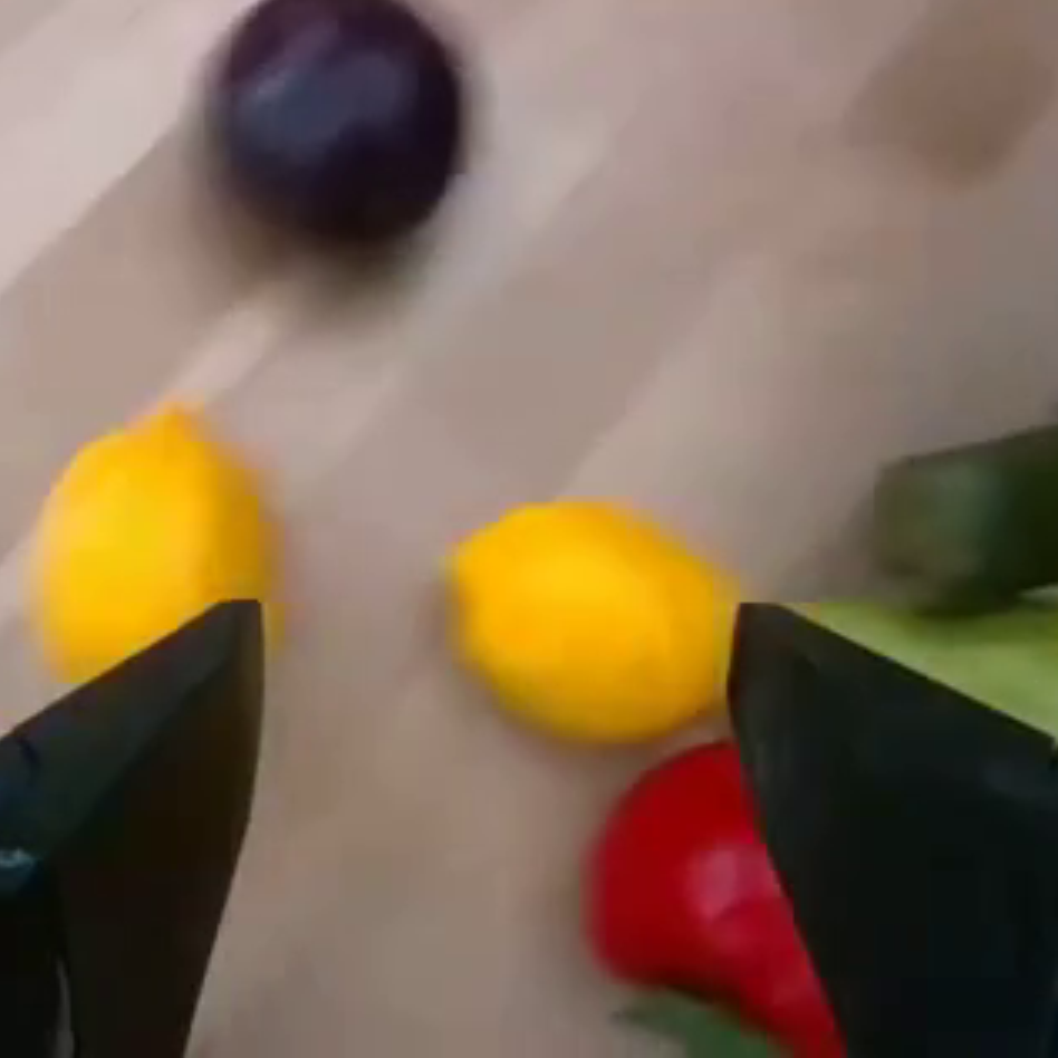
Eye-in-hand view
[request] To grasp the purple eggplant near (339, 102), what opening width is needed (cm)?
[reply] 6.1 centimeters.
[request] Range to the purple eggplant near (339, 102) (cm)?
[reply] 24.3 centimeters.
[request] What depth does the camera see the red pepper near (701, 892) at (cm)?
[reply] 20.7 centimeters.
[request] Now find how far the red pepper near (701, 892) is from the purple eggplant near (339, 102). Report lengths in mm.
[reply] 182 millimeters.
